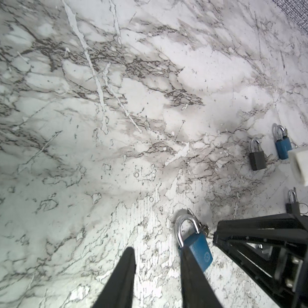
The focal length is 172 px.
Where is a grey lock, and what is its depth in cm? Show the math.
Pixel: (257, 158)
Endpoints: (253, 138), (260, 169)
Apparent span = sqrt((260 - 253)^2 + (169 - 138)^2) = 32 px
Real span: about 5.1 cm
Depth = focal length * real span / apparent span = 172 * 5.1 / 32 = 27.4 cm
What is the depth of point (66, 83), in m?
0.166
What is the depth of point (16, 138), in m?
0.141
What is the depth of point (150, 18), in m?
0.229
